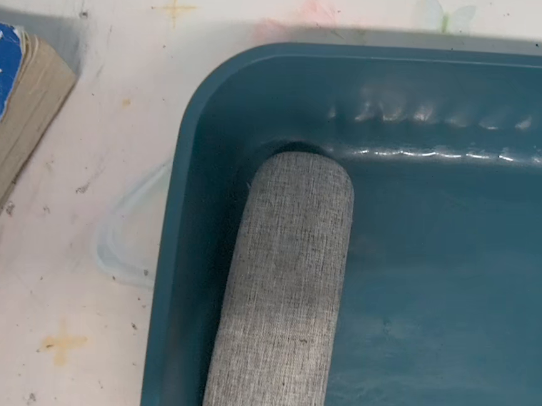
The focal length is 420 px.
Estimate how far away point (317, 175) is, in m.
0.234
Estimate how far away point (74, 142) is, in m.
0.266
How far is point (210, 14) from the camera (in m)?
0.296
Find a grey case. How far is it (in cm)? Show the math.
Position in the image: (268, 370)
Edge pixels: (222, 307), (335, 326)
Size in the image = √((335 - 222)² + (326 - 307)²) = 115 px
Actual size ≈ 5.7 cm
Distance = focal length · actual size / size in the image = 420 · 5.7 / 115 = 20.8 cm
